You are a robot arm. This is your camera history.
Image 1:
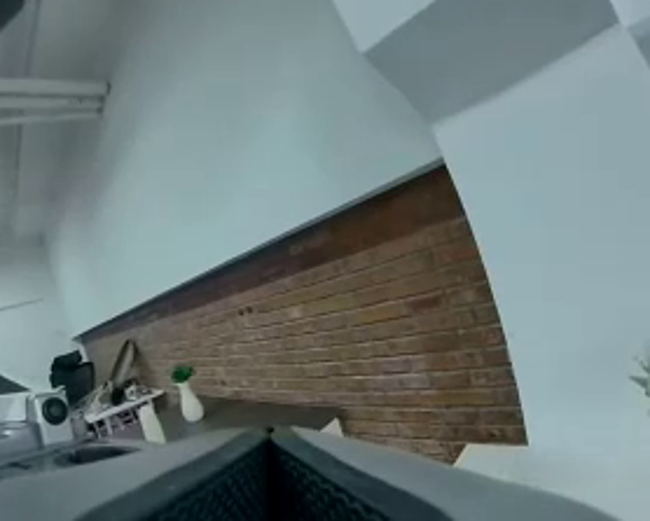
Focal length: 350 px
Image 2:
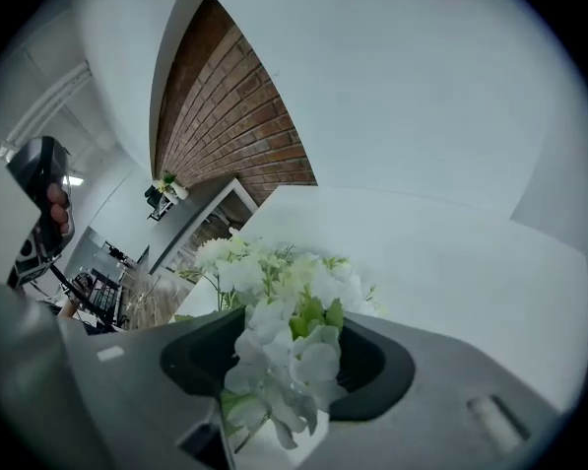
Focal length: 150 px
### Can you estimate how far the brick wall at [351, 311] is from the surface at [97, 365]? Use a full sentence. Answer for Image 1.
The distance separating the surface at [97, 365] and the brick wall at [351, 311] is roughly 3.583 m.

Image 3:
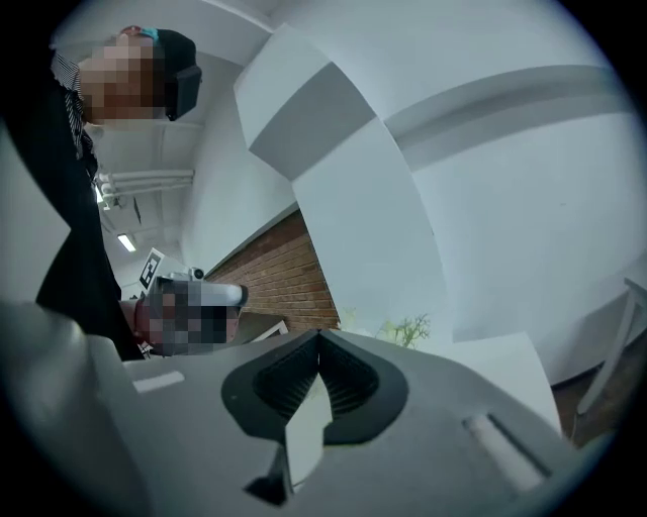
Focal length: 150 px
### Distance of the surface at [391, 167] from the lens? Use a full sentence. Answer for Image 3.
The surface at [391, 167] appears at a camera distance of 0.333 m.

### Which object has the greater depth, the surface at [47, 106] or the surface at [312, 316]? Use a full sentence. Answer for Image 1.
Depth comparison of the surface at [47, 106] and the surface at [312, 316]: the farther is the surface at [47, 106].

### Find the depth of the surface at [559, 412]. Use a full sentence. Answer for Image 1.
The estimated depth of the surface at [559, 412] from the camera is 0.587 m.

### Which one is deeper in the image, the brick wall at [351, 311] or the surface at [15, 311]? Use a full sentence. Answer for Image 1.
Of the pair the surface at [15, 311] and the brick wall at [351, 311], the one farther out is the surface at [15, 311].

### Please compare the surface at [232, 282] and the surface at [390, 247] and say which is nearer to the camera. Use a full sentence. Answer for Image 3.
When the surface at [232, 282] and the surface at [390, 247] are compared by distance to the camera, the closer is the surface at [390, 247].

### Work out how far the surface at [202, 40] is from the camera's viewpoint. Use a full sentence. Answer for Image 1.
Seen from the camera, the surface at [202, 40] lies at a depth of 1.042 m.

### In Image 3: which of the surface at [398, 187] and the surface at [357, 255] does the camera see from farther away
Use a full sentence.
Depth comparison of the surface at [398, 187] and the surface at [357, 255]: the farther is the surface at [357, 255].

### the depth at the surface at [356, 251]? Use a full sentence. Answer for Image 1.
The surface at [356, 251] is at a depth of 1.019 m.

